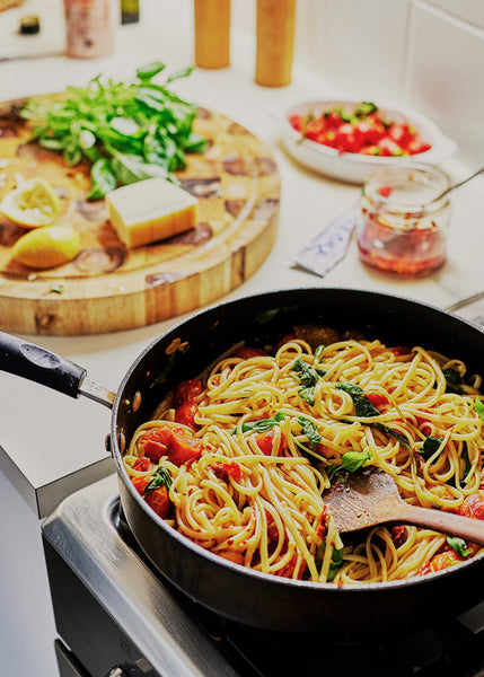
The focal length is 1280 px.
Would the lemon half at 46,246 be farther from the viewpoint than the spot at 123,100? Format: JSON
Answer:
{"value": false}
From the camera's point of view, which is nearer: the spot at 183,378 or the glass jar at 404,220? Format: JSON
Answer:
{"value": "spot at 183,378"}
Please report the distance between the lens and the parmesan cheese wedge at 150,211. (Unit: m) Format: JSON
Answer:
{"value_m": 1.202}
Determine the distance from the glass jar at 404,220 to the parmesan cheese wedge at 150,211. (Unit: m) Format: JSON
Answer:
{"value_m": 0.237}
